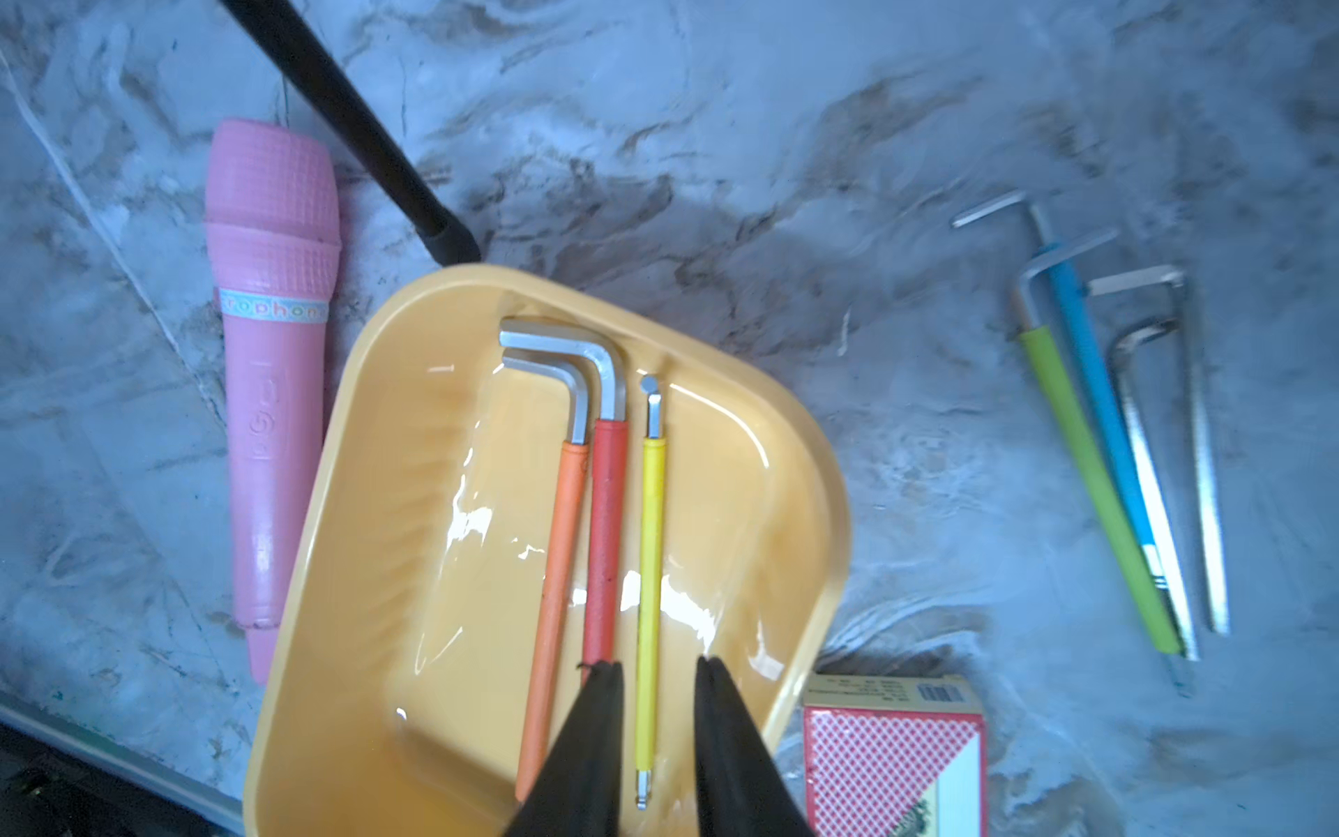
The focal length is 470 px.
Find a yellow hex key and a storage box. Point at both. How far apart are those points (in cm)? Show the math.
Yellow hex key: at (653, 446), depth ≈ 18.9 cm
Storage box: at (895, 734), depth ≈ 17.6 cm
Gap across the image ≈ 13.5 cm
Depth gap = 18.9 − 17.6 = 1.3 cm
Straight-line distance = √(gap across the image² + depth gap²) = √(13.5² + 1.3²) = 13.6 cm
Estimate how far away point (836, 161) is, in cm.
17.9
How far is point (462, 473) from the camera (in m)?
0.211
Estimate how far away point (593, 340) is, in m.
0.184
